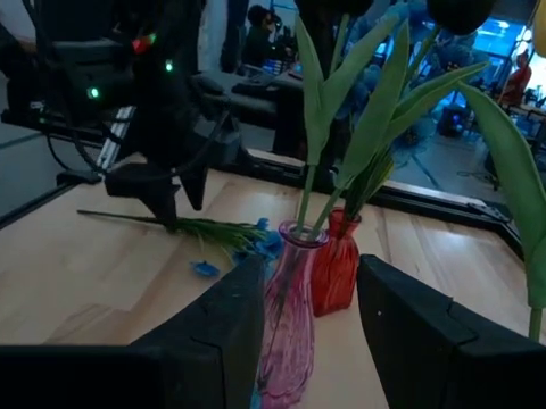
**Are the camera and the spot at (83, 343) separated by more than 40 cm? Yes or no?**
no

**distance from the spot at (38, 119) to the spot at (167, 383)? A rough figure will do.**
approx. 86 cm

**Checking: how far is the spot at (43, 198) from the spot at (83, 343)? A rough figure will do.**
approx. 28 cm

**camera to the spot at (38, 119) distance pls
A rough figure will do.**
approx. 74 cm

